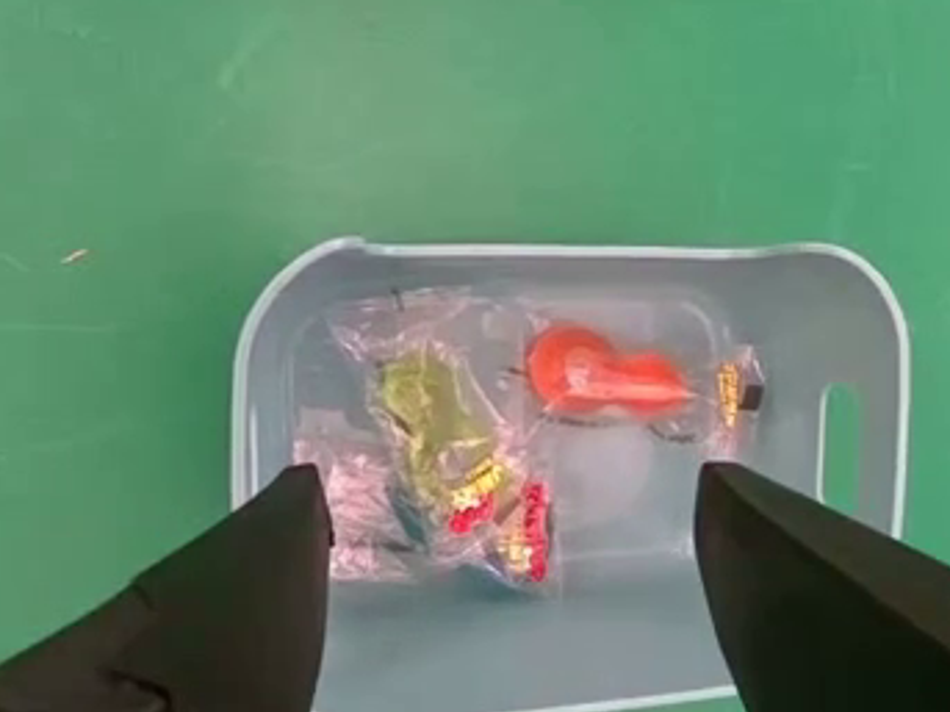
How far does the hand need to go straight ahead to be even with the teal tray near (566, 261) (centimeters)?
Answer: 11.8 centimeters
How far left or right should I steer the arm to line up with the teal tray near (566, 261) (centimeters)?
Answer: right 2.5 centimeters
